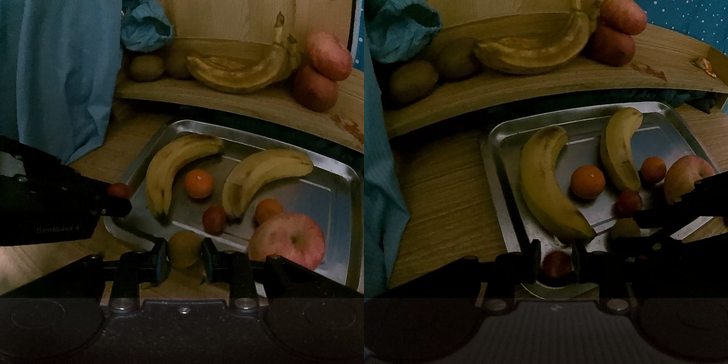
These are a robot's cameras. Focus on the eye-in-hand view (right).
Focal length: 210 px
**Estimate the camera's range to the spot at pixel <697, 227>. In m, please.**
Estimated at 0.176 m.

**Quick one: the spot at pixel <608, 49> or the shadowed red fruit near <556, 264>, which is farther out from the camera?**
The farther one is the spot at pixel <608, 49>.

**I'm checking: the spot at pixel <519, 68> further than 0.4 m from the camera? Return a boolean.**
False

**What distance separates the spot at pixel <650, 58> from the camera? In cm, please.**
Roughly 29.9 cm from the viewpoint.

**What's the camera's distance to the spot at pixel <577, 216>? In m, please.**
I'd say 0.165 m.

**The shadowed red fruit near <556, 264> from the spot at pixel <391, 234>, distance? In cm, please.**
Roughly 17.1 cm.

